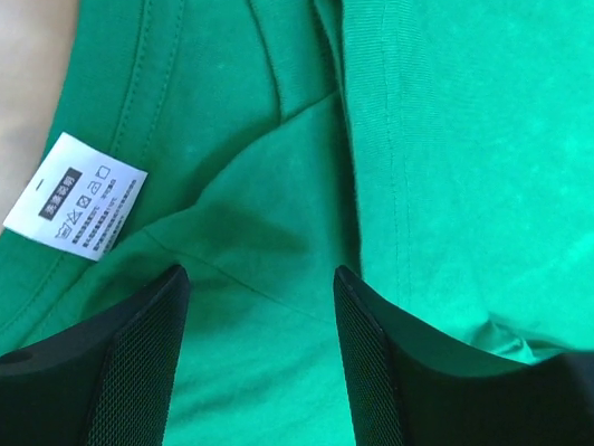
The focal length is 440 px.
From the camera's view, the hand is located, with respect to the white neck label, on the right.
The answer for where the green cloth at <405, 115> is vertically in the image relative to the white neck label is up.
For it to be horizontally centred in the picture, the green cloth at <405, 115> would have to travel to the left.
